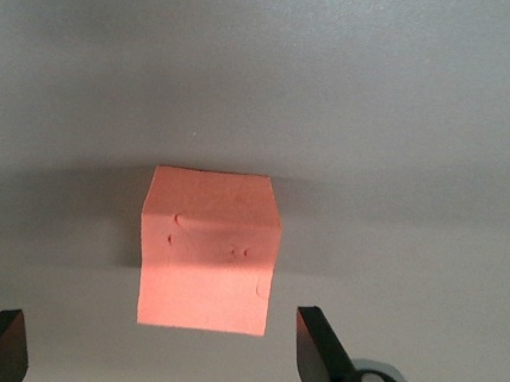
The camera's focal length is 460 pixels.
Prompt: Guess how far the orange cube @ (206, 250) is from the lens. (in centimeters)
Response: 21.6

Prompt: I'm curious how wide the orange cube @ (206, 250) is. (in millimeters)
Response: 63

